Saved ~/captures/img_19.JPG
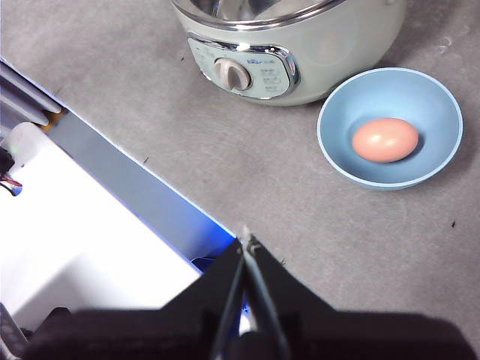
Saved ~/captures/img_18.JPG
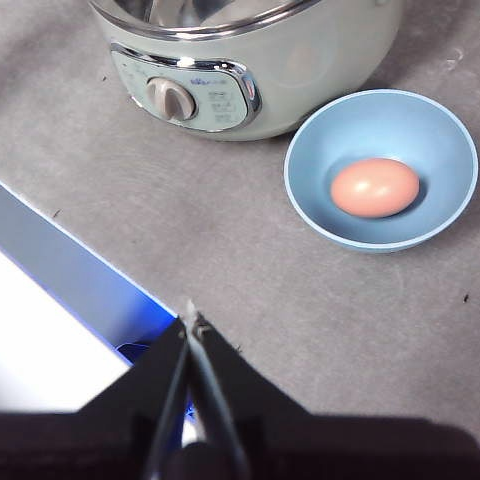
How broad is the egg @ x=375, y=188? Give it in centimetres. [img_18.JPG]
I'd say 4.2 cm.
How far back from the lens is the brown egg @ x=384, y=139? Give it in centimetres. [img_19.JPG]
Roughly 32.1 cm from the viewpoint.
